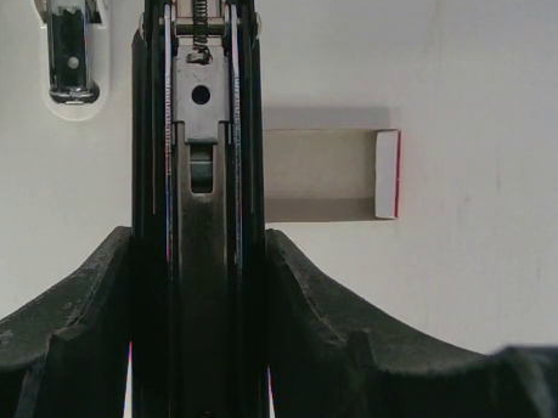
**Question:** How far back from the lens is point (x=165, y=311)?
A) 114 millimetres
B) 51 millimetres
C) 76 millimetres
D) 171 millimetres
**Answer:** A

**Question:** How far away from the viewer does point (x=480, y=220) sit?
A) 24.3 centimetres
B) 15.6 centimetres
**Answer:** A

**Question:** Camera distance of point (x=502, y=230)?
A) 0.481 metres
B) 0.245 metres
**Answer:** B

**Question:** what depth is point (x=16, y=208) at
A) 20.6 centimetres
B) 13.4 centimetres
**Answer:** A

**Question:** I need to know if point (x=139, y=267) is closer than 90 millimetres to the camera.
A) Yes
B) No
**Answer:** B

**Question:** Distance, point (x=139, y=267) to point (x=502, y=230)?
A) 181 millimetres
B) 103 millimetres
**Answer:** A

